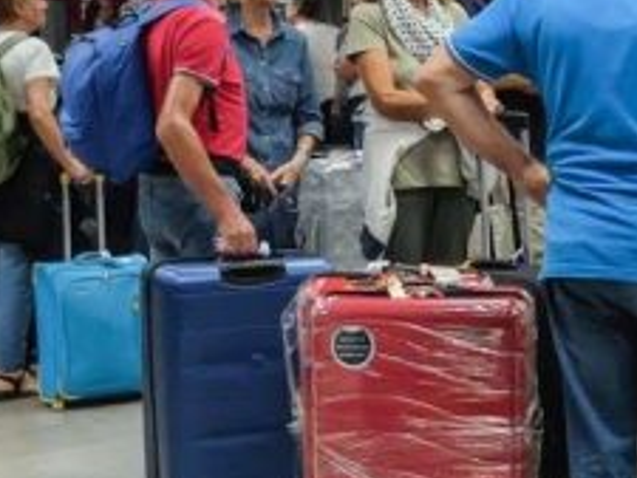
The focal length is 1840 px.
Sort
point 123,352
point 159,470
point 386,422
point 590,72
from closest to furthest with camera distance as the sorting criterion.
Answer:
1. point 590,72
2. point 386,422
3. point 159,470
4. point 123,352

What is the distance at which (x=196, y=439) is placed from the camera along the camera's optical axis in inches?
169

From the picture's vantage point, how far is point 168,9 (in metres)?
4.60

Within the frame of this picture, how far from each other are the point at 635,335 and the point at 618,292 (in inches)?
5.3

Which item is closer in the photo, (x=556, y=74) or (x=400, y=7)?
(x=556, y=74)

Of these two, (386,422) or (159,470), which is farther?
(159,470)

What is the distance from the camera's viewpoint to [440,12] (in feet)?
16.3

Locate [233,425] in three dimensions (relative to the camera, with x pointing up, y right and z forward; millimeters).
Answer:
(-433, -195, 4294)

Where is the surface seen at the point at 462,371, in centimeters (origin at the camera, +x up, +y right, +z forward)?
(-26, 29, 362)

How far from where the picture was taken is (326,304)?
3653 millimetres

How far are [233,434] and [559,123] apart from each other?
1448 millimetres

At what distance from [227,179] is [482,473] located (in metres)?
1.38

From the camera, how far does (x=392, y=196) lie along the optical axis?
15.8ft

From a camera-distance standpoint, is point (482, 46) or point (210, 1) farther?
point (210, 1)

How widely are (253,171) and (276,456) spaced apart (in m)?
0.87

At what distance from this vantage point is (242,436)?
14.1 ft

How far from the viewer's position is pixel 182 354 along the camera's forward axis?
4.23 meters

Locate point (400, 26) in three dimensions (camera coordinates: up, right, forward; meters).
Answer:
(0.56, 0.22, 4.81)

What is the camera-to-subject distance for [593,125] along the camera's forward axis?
310cm

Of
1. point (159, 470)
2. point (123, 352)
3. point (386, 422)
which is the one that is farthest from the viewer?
point (123, 352)

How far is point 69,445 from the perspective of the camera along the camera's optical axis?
5.66 m

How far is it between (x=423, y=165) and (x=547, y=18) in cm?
167

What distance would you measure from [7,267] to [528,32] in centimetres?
352
